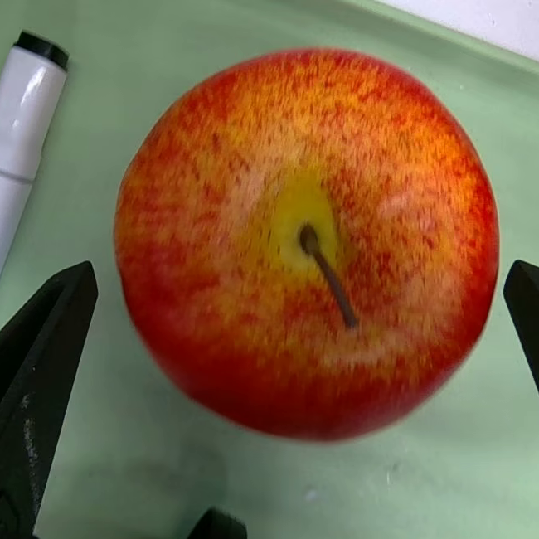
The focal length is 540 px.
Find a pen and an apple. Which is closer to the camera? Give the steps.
Pen: pixel (6, 150), depth ≈ 15.2 cm
Apple: pixel (308, 220), depth ≈ 10.2 cm
Compare the depths: 10.2 < 15.2
Closer to the camera: apple
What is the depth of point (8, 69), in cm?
15.1
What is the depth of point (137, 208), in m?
0.109
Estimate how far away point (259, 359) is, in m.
0.105
